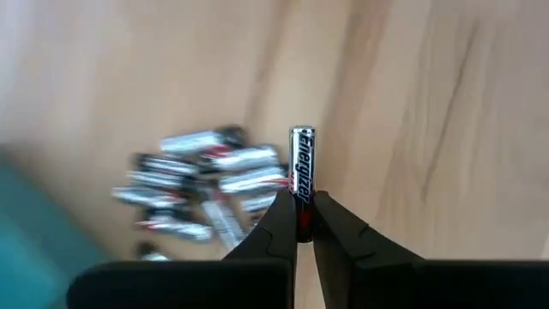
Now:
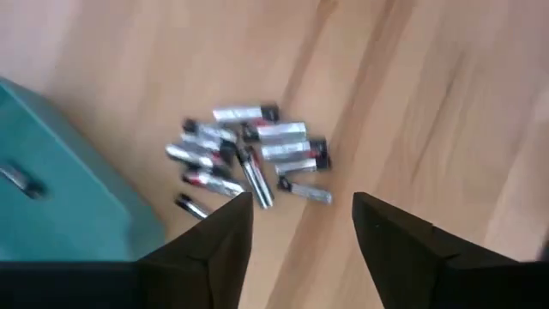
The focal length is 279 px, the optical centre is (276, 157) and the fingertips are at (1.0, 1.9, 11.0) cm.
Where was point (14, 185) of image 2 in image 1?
out of view
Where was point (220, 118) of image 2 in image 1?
[173, 150]
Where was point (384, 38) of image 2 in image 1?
[367, 23]
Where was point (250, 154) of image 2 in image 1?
[214, 190]
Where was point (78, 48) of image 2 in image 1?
[26, 88]
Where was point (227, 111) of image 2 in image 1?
[180, 142]
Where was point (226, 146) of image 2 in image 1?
[186, 181]
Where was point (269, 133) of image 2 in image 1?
[232, 161]
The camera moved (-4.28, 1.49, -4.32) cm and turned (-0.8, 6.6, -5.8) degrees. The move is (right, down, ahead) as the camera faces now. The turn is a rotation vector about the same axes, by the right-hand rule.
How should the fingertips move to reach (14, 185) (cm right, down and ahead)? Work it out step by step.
Same point in image 1: out of view, so can't triangulate
Depth by eye ≈ 22.9 cm
Right of the camera ≈ -21.9 cm
Down from the camera ≈ 2.4 cm
From the fingertips = (right, down, depth) − fingertips = (-21.9, 2.4, 22.9) − (1.0, 1.9, 11.0) = (-22.9, 0.5, 11.9) cm
Is that point where the fingertips would close? no
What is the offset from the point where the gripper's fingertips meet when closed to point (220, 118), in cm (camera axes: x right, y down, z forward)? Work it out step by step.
Same point in image 1: (173, 150)
Lens distortion: small
With the camera's turn undone = (173, 150) rotated by (0.8, -6.6, 5.8) degrees = (136, 133)
Parallax in x = 136 − 220 = -84 px
Pixels from centre = 136 − 276 = -140 px
Depth = (focal length × move right − pixels from centre × move ahead) ÷ parallax = (279 × (-4.28) − (-140) × (-4.32)) ÷ (-84) = (-1194.12 − 604.8) ÷ (-84) = -1798.92 ÷ (-84) = 21.4 cm
Right of the camera = (x − centre x) × depth ÷ focal length = (220 − 276) × 21.4 ÷ 279 = -4.3 cm
Down from the camera = (y − centre y) × depth ÷ focal length = (118 − 157) × 21.4 ÷ 279 = -3.0 cm
From the fingertips = (right, down, depth) − fingertips = (-4.3, -3.0, 21.4) − (1.0, 1.9, 11.0) = (-5.3, -4.9, 10.4) cm
Is that point where the fingertips would close? no
